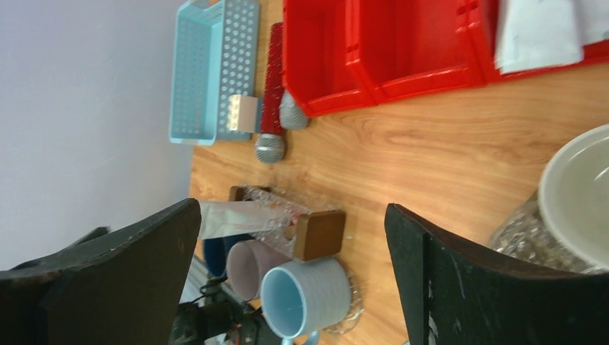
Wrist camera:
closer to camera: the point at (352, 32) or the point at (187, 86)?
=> the point at (352, 32)
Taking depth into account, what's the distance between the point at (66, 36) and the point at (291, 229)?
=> 610 millimeters
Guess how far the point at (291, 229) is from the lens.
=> 439 millimeters
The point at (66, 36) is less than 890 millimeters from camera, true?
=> yep
